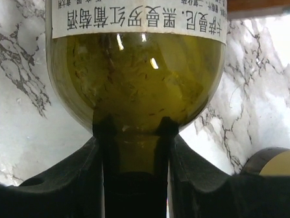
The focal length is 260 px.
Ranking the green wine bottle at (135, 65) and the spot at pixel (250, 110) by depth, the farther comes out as the spot at pixel (250, 110).
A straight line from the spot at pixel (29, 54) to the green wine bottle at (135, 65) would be 12.2 cm long.
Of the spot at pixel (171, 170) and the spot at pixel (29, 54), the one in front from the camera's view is the spot at pixel (171, 170).
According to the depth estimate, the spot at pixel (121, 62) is 8.1 cm from the camera.
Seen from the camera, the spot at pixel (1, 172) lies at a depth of 17.7 cm.
